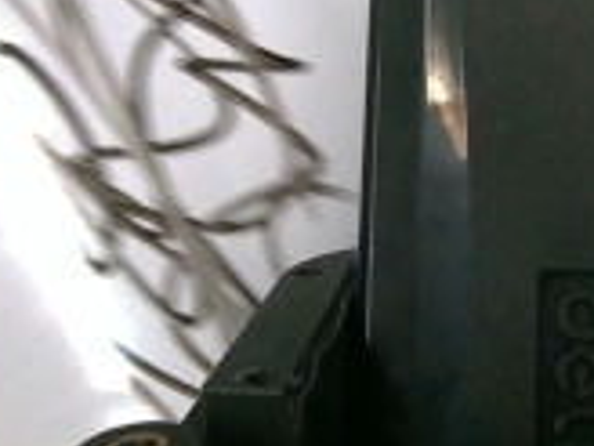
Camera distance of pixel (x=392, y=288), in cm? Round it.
8cm.

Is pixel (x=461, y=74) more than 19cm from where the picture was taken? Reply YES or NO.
NO.

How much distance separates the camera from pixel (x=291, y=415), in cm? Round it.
6cm.

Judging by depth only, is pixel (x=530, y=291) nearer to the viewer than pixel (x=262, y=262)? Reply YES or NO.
YES.

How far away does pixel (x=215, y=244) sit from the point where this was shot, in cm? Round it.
12cm.

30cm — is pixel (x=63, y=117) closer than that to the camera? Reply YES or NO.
YES.

